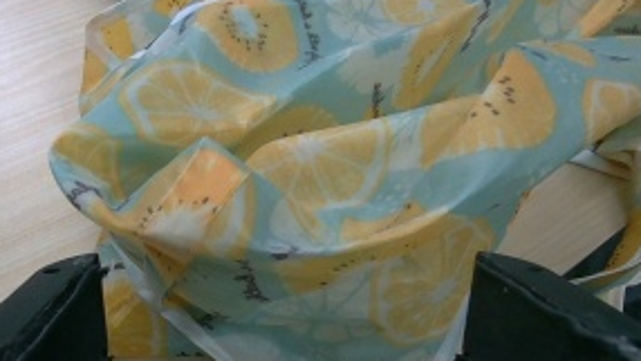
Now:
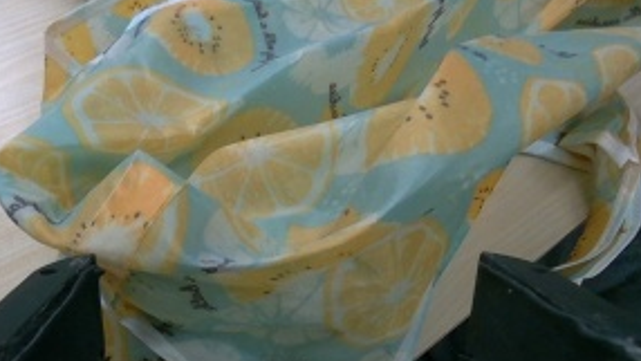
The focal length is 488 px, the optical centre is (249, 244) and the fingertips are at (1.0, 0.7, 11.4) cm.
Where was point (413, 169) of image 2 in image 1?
[482, 163]
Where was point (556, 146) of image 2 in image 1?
[594, 153]
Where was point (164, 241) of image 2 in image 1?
[233, 226]
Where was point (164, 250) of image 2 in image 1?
[233, 235]
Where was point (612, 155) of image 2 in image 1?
out of view
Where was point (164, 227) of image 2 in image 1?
[233, 213]
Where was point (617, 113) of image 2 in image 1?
out of view
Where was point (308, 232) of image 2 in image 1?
[363, 225]
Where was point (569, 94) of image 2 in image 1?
[629, 96]
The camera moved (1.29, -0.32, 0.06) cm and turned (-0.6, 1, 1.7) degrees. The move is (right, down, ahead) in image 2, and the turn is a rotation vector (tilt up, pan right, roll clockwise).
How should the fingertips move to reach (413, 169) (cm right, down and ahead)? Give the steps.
In image 1: (482, 163)
Lens distortion: small
With the camera's turn undone = (482, 163) rotated by (0.6, -1, -1.7) degrees = (469, 152)
Parallax in x = 469 - 413 = 56 px
Pixels from centre = 469 - 249 = 220 px
Depth = (focal length * move right - pixels from centre * move ahead) / parallax = (488 * 1.29 - 220 * 0.06) / 56 = (629.52 - 13.2) / 56 = 616.32 / 56 = 11.0 cm
Right of the camera = (x - centre x) * depth / focal length = (413 - 249) * 11.0 / 488 = 3.7 cm
Down from the camera = (y - centre y) * depth / focal length = (169 - 244) * 11.0 / 488 = -1.7 cm
From the fingertips = (right, down, depth) - fingertips = (3.7, -1.7, 11.0) - (1.0, 0.7, 11.4) = (2.7, -2.4, -0.4) cm
If I closed now, would that point be between the fingertips? no
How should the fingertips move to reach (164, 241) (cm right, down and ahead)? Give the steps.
In image 1: (233, 226)
Lens distortion: small
With the camera's turn undone = (233, 226) rotated by (0.6, -1, -1.7) degrees = (224, 221)
Parallax in x = 224 - 164 = 60 px
Pixels from centre = 224 - 249 = -25 px
Depth = (focal length * move right - pixels from centre * move ahead) / parallax = (488 * 1.29 - (-25) * 0.06) / 60 = (629.52 - (-1.5)) / 60 = 631.02 / 60 = 10.5 cm
Right of the camera = (x - centre x) * depth / focal length = (164 - 249) * 10.5 / 488 = -1.8 cm
Down from the camera = (y - centre y) * depth / focal length = (241 - 244) * 10.5 / 488 = -0.1 cm
From the fingertips = (right, down, depth) - fingertips = (-1.8, -0.1, 10.5) - (1.0, 0.7, 11.4) = (-2.8, -0.8, -0.9) cm
If I closed now, would that point be between the fingertips? maybe
